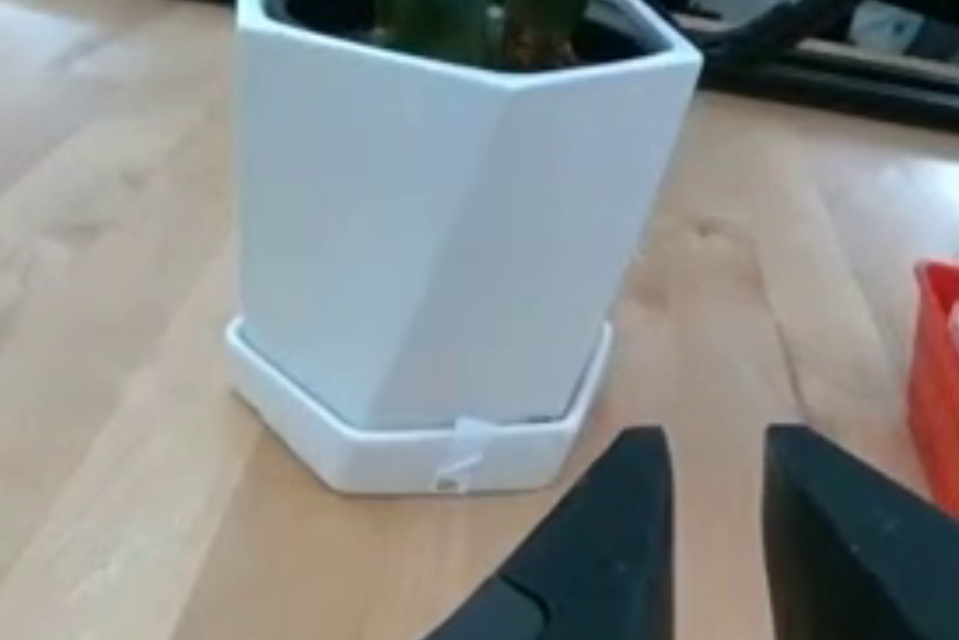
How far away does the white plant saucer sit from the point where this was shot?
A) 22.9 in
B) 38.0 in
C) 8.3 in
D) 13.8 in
D
